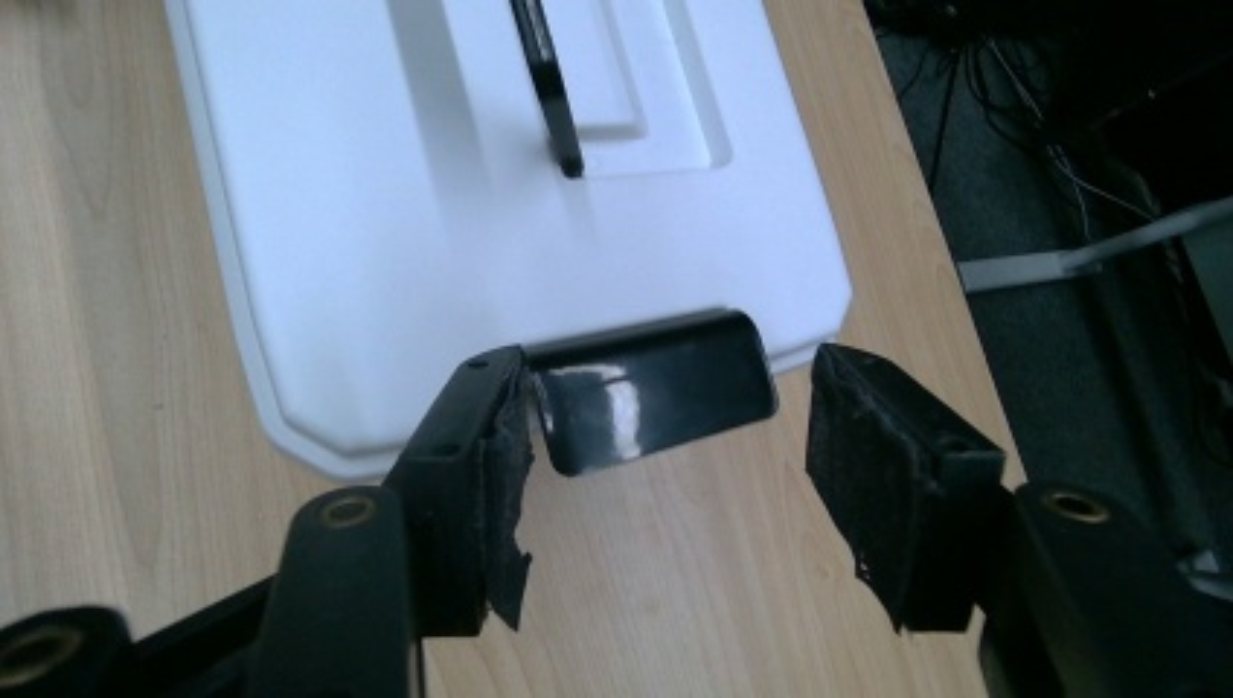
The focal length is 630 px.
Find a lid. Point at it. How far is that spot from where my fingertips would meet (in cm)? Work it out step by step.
Where the fingertips would meet: at (665, 385), depth ≈ 11.2 cm
Lid: at (362, 187), depth ≈ 15.5 cm
Ahead = object depth - fingertip depth = 15.5 - 11.2 = 4.3 cm
Right of the fingertips ≈ -7.1 cm
Down from the fingertips ≈ -4.6 cm
Total distance = √(ahead² + right² + down²) = √(4.3² + (-7.1)² + (-4.6)²) = 9.5 cm
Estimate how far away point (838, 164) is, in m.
0.422
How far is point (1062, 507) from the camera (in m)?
0.068
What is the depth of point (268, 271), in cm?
14.5
